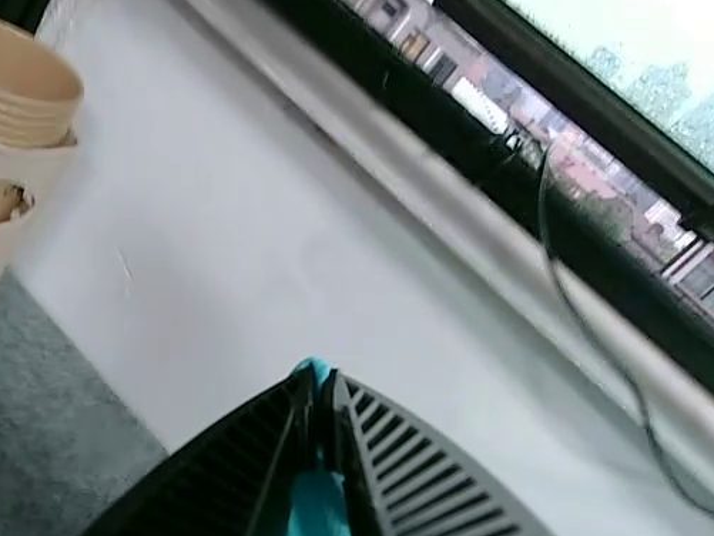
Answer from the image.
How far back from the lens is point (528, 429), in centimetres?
approx. 33.9 centimetres
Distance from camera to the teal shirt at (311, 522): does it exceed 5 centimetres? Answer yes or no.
yes
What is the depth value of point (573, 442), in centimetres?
approx. 33.0 centimetres
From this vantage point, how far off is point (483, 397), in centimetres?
approx. 34.6 centimetres
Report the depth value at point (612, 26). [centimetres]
approx. 74.4 centimetres
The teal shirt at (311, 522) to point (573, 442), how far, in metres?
approx. 0.239 metres
